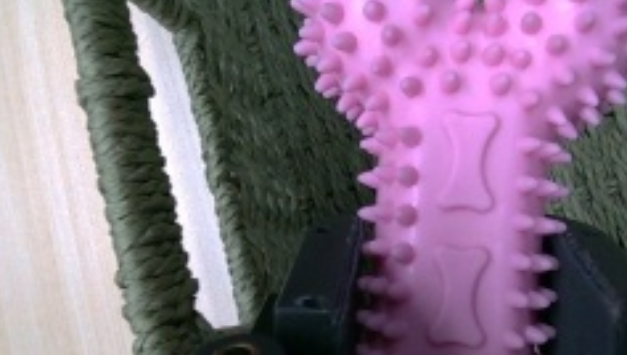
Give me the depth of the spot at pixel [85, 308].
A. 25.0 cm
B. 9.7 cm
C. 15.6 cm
A
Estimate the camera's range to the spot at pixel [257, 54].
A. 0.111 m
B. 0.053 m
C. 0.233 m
C
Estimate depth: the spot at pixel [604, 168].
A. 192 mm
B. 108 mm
A
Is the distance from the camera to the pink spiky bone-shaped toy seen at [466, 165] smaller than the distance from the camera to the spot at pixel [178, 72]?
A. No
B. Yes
B
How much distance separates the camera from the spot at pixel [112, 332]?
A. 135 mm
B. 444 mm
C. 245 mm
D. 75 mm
C
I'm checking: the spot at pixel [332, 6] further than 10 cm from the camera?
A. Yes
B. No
B
